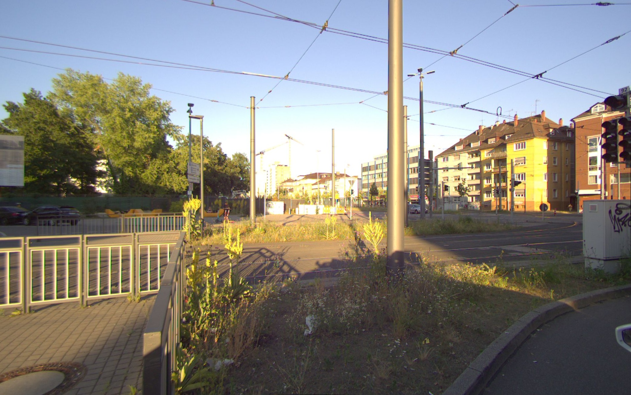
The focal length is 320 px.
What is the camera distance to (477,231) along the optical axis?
1562cm

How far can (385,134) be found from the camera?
5.12m

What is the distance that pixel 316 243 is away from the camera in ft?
37.1

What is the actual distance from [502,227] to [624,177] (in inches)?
2214

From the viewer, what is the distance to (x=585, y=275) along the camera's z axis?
575cm

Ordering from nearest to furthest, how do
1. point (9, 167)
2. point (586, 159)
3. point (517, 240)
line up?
point (517, 240), point (9, 167), point (586, 159)

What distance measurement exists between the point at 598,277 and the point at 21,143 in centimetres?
5518

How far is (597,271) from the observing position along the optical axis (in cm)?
588

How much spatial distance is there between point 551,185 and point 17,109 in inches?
3842

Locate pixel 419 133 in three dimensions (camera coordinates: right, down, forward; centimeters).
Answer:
(1029, -651, 3284)

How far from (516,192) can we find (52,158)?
279 ft

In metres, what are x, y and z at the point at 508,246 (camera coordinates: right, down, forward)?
(6.17, 1.44, 10.49)

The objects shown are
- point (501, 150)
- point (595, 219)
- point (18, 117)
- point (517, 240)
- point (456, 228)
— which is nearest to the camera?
point (595, 219)

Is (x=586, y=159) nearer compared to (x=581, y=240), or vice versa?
(x=581, y=240)

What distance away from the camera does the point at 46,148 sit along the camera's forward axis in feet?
152

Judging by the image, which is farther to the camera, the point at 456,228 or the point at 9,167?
the point at 9,167

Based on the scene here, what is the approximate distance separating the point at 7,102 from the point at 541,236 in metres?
64.5

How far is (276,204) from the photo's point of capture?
4780 cm

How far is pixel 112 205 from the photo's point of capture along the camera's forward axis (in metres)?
40.7

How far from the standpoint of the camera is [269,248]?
10038mm

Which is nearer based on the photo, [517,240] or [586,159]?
[517,240]

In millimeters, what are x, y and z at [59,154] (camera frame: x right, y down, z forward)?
(-36543, -6088, 45740)

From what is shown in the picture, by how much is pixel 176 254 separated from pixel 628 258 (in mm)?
10092
